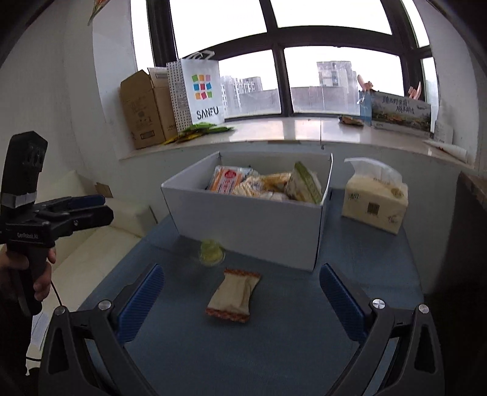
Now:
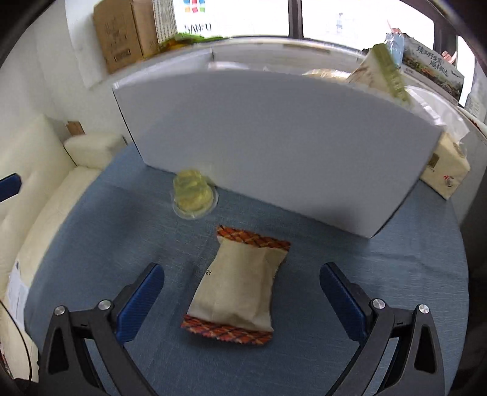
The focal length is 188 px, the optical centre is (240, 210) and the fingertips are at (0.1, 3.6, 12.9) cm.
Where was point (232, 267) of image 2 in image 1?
[230, 286]
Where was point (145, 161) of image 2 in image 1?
[180, 232]
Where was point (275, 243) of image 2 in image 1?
[252, 274]
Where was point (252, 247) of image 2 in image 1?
[240, 277]
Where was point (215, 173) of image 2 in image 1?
[223, 242]
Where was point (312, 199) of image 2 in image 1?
[272, 252]
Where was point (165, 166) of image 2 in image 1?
[193, 237]
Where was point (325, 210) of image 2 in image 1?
[281, 258]
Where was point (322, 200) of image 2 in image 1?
[277, 252]
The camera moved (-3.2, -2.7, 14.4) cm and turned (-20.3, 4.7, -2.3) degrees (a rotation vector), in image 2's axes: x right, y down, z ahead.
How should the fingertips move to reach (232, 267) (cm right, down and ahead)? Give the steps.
Match in image 1: (230, 286)
Lens distortion: too large to triangulate
Estimated depth ≈ 12.3 cm
Right of the camera ≈ -0.5 cm
Down from the camera ≈ 3.9 cm
Offset = (right, down, depth) − fingertips = (-0.5, 3.9, 12.3) − (0.1, 3.6, 12.9) = (-0.6, 0.3, -0.6) cm
Is that point where the fingertips would close? yes
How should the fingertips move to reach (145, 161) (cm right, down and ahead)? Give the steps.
Match in image 1: (180, 232)
Lens distortion: too large to triangulate
Estimated depth ≈ 22.3 cm
Right of the camera ≈ -12.7 cm
Down from the camera ≈ -6.7 cm
Offset = (right, down, depth) − fingertips = (-12.7, -6.7, 22.3) − (0.1, 3.6, 12.9) = (-12.8, -10.3, 9.4) cm
Is that point where the fingertips would close? no
